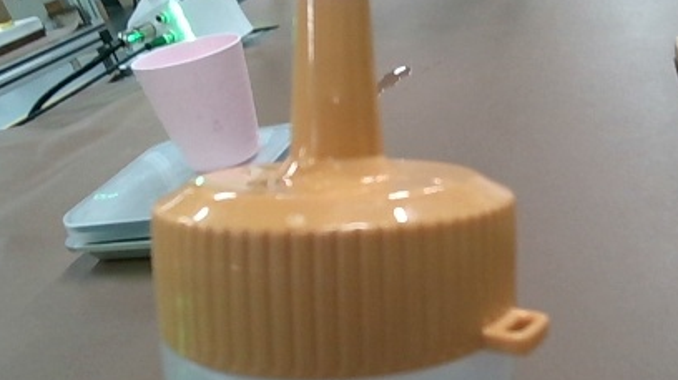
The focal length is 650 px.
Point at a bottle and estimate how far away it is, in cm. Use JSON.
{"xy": [341, 324], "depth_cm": 7.5}
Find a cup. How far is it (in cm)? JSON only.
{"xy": [195, 82], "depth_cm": 41.9}
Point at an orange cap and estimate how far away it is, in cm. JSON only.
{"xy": [346, 261], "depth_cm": 7.4}
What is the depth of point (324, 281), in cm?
7.4
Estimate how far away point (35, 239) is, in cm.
52.8
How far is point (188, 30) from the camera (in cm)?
99.5
